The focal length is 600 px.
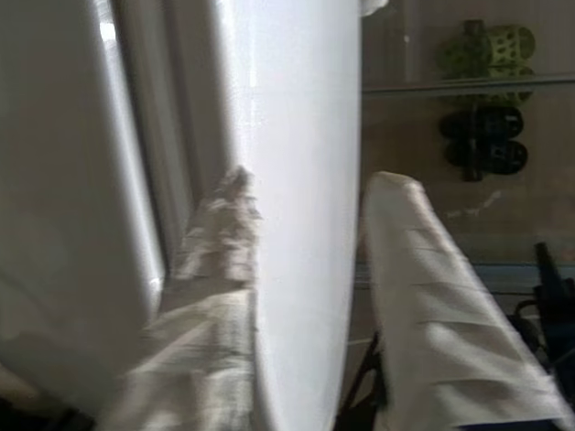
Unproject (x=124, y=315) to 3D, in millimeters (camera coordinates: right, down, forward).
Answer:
(-78, 48, 280)

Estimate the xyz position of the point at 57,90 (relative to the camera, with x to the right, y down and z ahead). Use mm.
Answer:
(-92, -50, 235)

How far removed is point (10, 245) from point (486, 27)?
65.52 inches

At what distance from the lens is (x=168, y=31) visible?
0.22 metres

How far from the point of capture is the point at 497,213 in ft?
5.92

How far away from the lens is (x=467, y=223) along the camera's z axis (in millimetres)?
1831

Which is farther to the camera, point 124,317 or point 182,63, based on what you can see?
point 124,317

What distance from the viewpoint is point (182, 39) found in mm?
219

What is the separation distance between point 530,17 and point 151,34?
168.8cm

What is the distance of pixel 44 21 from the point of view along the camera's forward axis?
22.4 cm

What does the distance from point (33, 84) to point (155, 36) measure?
0.195ft

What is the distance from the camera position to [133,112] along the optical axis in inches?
9.19

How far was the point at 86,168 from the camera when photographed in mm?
247

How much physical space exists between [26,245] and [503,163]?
5.377 feet

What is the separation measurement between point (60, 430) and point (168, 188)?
38.5 cm

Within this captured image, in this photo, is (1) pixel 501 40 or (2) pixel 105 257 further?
(1) pixel 501 40

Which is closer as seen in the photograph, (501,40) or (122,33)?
(122,33)

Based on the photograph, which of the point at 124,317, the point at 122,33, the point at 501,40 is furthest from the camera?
the point at 501,40

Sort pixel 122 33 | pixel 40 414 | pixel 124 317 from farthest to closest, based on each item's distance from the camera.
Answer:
1. pixel 40 414
2. pixel 124 317
3. pixel 122 33

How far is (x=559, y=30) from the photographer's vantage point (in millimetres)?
1666

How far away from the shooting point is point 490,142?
173.5 cm

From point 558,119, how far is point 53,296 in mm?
1685

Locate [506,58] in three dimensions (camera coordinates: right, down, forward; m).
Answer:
(0.611, -0.440, 1.710)
